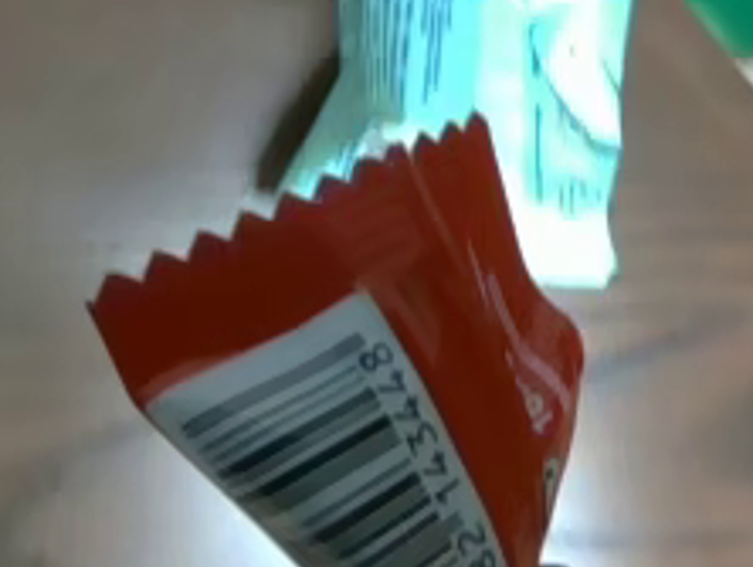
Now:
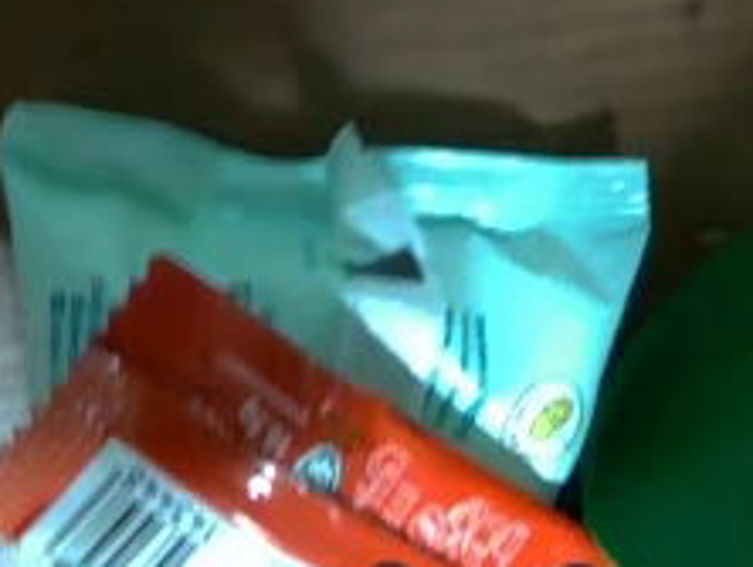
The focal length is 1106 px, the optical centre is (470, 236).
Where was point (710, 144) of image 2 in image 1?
out of view
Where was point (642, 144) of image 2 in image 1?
out of view
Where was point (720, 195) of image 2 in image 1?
out of view
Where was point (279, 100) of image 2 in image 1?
out of view
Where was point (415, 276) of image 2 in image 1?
out of view
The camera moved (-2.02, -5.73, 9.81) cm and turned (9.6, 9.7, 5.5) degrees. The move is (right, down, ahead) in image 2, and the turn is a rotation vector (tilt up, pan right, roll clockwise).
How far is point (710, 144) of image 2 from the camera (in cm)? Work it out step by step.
Match in image 1: out of view, so can't triangulate
Depth by eye ≈ 16.9 cm
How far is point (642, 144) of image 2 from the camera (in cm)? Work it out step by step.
Match in image 1: out of view, so can't triangulate
Depth by eye ≈ 16.5 cm
